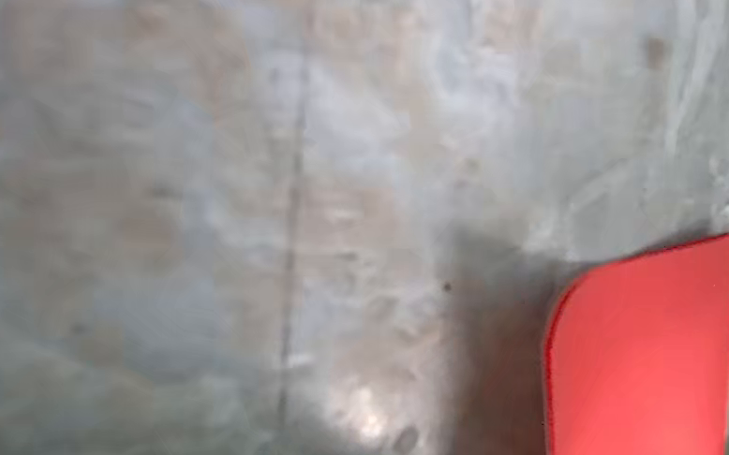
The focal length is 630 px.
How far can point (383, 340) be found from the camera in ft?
0.251

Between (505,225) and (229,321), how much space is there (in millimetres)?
34

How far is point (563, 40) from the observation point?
3.12 inches

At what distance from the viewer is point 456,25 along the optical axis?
7.3 centimetres

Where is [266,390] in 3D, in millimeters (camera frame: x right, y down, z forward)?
(-9, 16, 72)

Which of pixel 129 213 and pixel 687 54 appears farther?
pixel 687 54

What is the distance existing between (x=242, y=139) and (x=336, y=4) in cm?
1.6

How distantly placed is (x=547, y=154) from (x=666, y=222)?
2.7cm

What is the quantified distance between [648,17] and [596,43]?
0.011 metres

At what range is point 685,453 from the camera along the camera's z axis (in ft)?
0.336

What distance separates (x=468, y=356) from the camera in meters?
0.082

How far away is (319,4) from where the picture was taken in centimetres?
6.8

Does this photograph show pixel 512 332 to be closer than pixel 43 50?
No

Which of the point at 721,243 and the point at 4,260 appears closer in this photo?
the point at 4,260

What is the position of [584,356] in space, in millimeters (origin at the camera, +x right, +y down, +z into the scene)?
(32, 18, 88)

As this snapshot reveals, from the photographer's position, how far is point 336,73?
70 mm

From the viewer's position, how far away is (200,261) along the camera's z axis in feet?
0.222

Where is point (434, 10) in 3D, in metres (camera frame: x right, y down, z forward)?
(0.008, -0.023, 0.072)

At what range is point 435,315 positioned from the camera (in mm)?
79

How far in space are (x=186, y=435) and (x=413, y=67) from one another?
42 millimetres

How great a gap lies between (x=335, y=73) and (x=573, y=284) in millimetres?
42
